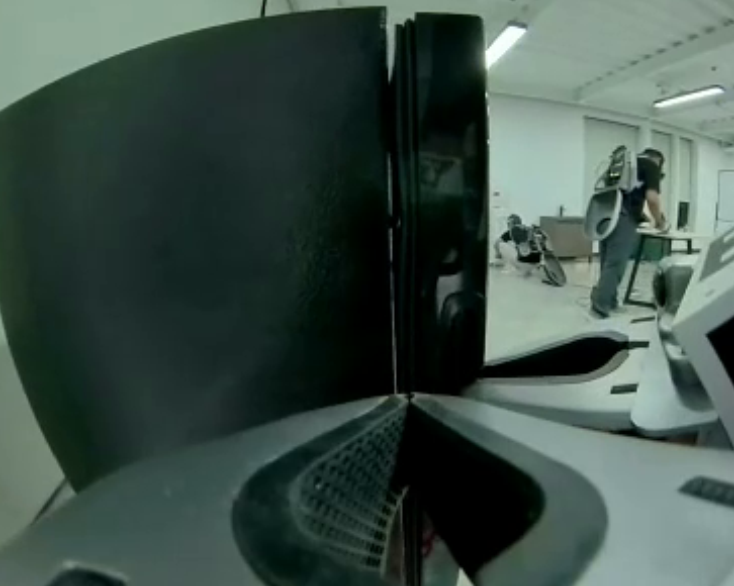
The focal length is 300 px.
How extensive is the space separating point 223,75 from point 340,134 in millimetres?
70

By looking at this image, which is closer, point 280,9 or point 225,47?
point 225,47

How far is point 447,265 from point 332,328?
0.225 feet

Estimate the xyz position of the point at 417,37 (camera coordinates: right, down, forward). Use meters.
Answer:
(0.022, -0.127, 0.119)

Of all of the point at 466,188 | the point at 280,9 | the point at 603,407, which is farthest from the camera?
the point at 280,9

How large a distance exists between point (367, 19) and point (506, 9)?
3641 millimetres

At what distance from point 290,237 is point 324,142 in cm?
5.0

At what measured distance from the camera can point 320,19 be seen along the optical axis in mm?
114

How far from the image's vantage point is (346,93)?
0.126 m

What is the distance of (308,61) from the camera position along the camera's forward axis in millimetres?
121

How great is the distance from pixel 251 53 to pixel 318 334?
0.148 metres

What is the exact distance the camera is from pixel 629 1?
55.93 inches

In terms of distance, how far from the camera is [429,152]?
0.443 ft

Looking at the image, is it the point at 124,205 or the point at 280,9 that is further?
the point at 280,9

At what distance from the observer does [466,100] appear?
0.409 feet

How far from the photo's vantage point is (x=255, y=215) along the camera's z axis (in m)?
0.149

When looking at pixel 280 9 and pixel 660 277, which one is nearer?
pixel 660 277

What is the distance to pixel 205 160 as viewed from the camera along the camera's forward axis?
0.468ft

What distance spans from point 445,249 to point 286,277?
0.083 m

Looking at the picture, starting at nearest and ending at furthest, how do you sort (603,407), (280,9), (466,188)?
(603,407), (466,188), (280,9)

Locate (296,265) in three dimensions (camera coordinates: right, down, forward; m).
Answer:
(-0.036, -0.013, 0.156)

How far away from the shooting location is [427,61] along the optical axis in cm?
11.9

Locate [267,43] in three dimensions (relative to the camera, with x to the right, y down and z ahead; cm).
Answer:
(-5.3, -12.0, 11.9)
